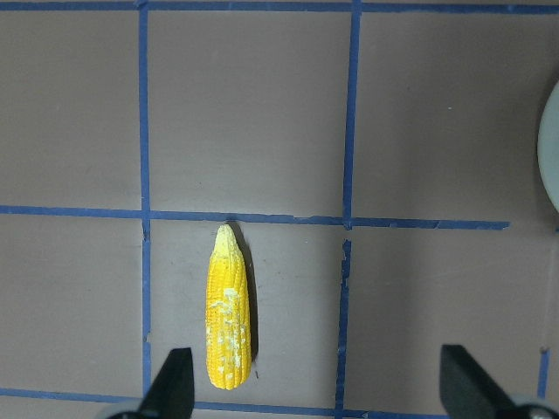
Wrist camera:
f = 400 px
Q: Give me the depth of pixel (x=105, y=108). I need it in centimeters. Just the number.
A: 47.2
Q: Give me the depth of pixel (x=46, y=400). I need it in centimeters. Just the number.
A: 52.0
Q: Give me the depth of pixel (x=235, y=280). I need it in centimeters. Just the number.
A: 46.0
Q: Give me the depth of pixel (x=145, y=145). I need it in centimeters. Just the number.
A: 47.5
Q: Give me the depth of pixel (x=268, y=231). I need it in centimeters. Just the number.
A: 47.9
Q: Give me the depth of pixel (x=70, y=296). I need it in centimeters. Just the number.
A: 50.1
